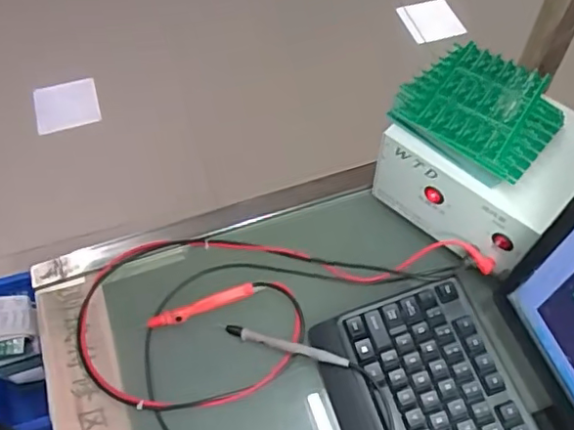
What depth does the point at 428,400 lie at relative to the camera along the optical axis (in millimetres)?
523

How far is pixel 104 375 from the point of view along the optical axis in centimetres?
58.7

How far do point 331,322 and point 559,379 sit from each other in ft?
0.700

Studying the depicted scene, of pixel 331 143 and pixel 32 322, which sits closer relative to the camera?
pixel 32 322

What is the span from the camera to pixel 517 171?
514 millimetres

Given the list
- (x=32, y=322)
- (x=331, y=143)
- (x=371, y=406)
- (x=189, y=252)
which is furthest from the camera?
(x=331, y=143)

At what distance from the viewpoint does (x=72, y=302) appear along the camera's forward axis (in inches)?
24.82

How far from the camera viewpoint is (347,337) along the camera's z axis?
567 mm

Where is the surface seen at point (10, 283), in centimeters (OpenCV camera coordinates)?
(-58.0, 14.6, 123.9)

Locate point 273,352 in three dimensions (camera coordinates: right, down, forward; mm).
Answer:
(-13, 138, 581)

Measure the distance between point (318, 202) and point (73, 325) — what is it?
11.90 inches

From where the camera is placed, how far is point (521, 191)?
1.821ft

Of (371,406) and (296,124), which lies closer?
(371,406)

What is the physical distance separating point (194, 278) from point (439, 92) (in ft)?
1.061

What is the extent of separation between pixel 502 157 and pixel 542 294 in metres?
0.125

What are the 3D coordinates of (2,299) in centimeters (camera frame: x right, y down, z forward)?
(-57.9, 17.3, 120.4)

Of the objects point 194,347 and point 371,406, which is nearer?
point 371,406

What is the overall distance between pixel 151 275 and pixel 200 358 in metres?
0.121

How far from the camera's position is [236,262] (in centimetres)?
64.8

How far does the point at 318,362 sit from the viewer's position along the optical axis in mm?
565

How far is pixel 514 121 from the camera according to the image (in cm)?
54.1

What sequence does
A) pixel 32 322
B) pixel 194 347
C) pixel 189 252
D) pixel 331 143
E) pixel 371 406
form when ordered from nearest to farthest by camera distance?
pixel 371 406, pixel 194 347, pixel 189 252, pixel 32 322, pixel 331 143
